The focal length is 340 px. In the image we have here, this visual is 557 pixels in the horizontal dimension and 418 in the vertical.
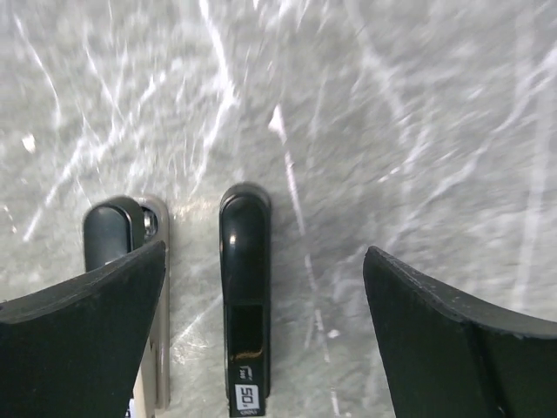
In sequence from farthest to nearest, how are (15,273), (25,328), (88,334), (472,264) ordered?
(472,264) → (15,273) → (88,334) → (25,328)

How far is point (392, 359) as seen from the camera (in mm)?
112

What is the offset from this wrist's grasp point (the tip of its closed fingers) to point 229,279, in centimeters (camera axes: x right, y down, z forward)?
(-2.0, 2.0, 3.6)

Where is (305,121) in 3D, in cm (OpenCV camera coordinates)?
(2.1, -6.7, 25.5)

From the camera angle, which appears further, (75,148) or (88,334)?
(75,148)

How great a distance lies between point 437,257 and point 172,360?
210 mm

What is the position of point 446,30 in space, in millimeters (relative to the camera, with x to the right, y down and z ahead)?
(134, -143, 266)

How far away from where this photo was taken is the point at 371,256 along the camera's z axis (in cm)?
13.8

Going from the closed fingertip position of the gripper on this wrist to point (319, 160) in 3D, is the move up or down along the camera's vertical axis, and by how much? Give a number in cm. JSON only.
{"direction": "up", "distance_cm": 5.5}

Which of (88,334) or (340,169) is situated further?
(340,169)

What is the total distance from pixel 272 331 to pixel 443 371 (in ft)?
0.600

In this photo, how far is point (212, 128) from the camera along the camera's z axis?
250mm

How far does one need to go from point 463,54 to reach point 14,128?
0.341 metres

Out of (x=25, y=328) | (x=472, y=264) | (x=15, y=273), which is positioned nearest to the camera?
(x=25, y=328)

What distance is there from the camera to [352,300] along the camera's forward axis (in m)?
0.253

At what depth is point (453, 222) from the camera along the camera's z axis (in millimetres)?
261

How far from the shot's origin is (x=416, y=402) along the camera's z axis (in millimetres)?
92

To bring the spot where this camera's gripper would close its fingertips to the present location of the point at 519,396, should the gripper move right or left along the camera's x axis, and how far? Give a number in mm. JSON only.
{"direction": "right", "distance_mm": 47}

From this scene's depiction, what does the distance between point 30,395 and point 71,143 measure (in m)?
0.214

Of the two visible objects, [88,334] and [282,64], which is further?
[282,64]

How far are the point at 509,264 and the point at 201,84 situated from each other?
27.3cm

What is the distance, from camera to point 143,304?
0.126 metres

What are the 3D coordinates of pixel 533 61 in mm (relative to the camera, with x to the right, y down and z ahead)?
(206, -120, 271)

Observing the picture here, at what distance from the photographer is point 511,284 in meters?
0.263

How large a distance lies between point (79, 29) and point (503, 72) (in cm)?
32.6

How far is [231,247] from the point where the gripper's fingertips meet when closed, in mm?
38

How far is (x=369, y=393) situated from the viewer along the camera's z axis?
25.2cm
